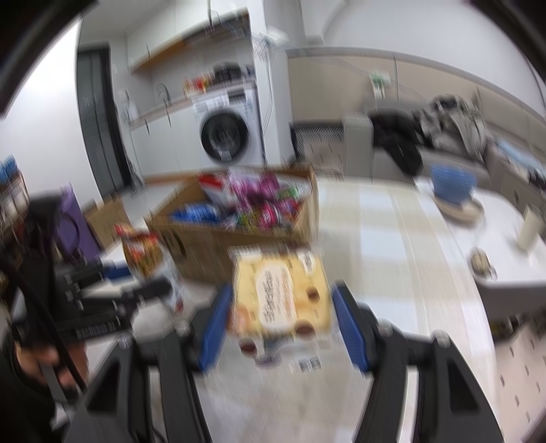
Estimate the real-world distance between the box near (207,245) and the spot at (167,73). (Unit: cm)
324.5 centimeters
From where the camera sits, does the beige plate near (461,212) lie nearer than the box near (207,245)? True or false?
False
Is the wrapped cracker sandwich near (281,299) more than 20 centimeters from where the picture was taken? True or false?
False
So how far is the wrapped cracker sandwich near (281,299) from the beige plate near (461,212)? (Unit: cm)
69.6 centimeters
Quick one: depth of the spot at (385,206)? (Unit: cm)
43.7 centimeters
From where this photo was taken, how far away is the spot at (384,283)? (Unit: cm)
26.8 centimeters
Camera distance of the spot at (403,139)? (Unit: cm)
121.9 centimeters
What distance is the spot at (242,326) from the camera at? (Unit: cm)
10.9 centimeters
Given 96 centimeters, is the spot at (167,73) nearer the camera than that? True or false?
False
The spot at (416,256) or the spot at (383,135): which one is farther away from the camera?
The spot at (383,135)
